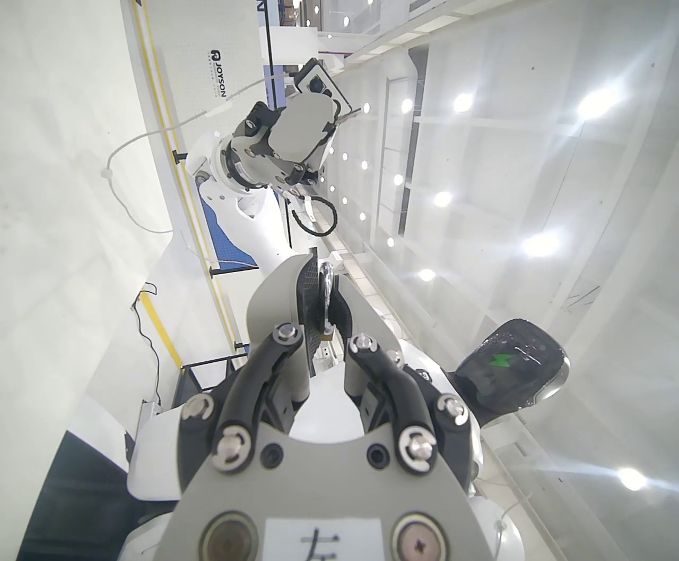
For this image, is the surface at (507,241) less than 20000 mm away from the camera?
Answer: Yes
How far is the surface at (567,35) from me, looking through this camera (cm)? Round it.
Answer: 435
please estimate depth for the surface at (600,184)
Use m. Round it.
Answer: 4.73
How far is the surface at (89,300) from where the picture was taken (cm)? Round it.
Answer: 32
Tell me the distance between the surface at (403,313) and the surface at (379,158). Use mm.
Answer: 6332
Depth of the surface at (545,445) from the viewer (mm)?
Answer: 5574
